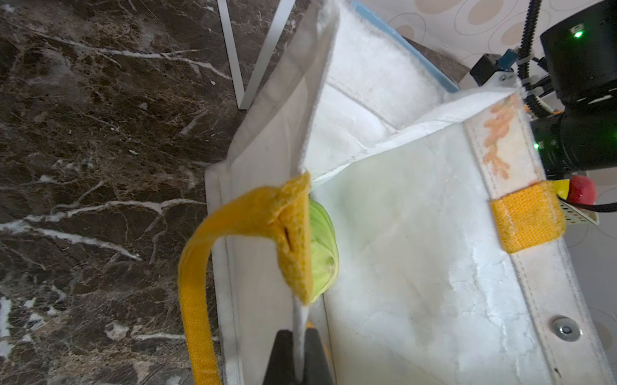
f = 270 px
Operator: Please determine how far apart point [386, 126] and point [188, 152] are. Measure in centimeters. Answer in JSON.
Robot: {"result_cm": 22.6}
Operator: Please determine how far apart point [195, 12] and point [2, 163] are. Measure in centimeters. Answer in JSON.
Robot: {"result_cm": 25.5}
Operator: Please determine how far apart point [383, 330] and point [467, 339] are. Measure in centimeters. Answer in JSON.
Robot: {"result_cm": 7.4}
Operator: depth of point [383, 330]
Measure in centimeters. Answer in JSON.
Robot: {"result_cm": 28.0}
